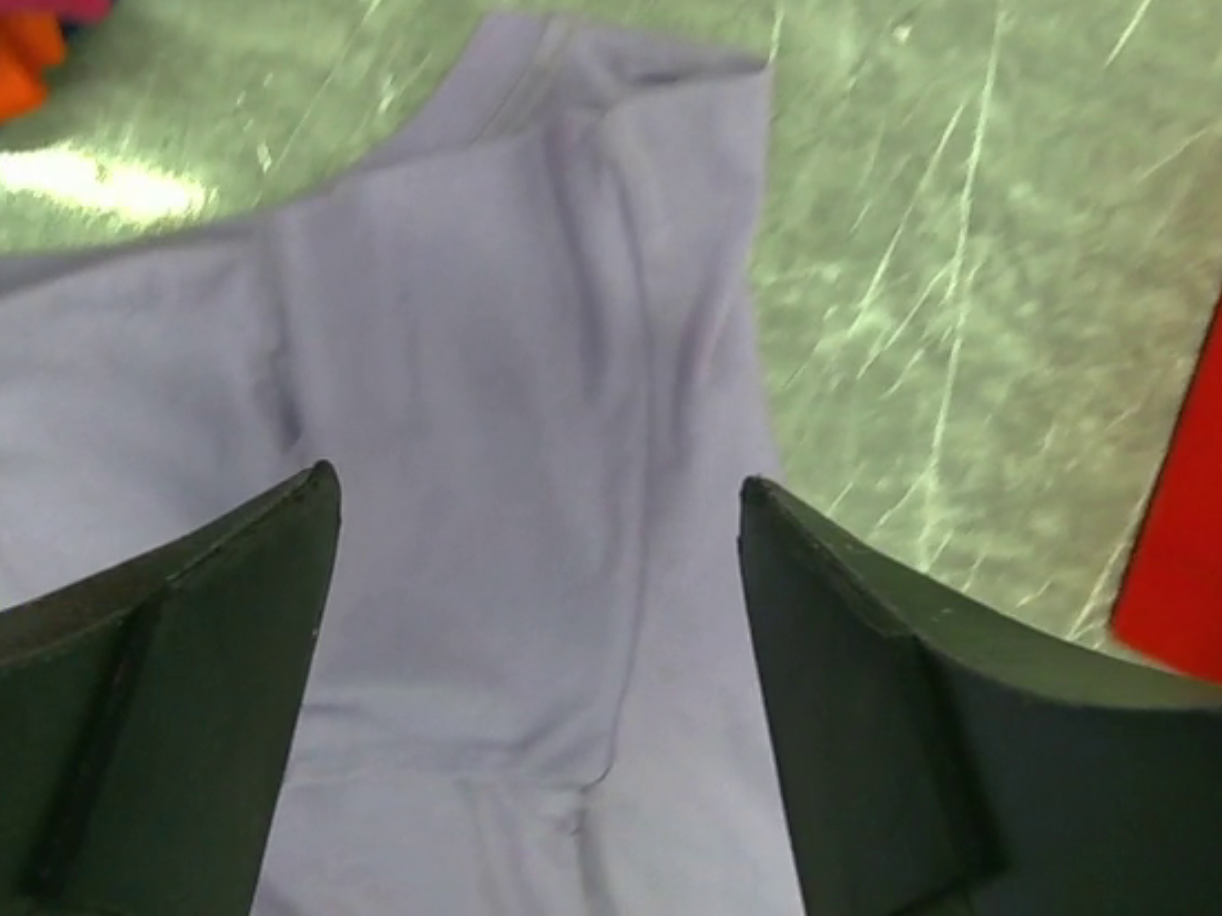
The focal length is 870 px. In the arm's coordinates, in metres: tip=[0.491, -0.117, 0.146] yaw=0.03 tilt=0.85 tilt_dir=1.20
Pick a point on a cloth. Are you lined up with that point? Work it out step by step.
Cloth: pixel (497, 322)
Going straight down, the gripper lands at: (385, 399)
Gap right in the image ≈ 0.035 m
Gap up in the image ≈ 0.023 m
Image right, in the arm's axes = (cos(yaw), sin(yaw)) = (cos(0.03), sin(0.03)) = (1.000, 0.030)
Image up, in the arm's axes = (-sin(yaw), cos(yaw)) = (-0.030, 1.000)
Move = gap right · image right + gap up · image up = 0.035 · (1.000, 0.030) + 0.023 · (-0.030, 1.000) = (0.034, 0.024) m
New position = tip + move = (0.491, -0.117) + (0.034, 0.024) = (0.525, -0.093) m
Distance to move = √(0.034² + 0.024²) = 0.042 m
Lined up (within 0.02 m)? 0.042 ≥ 0.02, so no
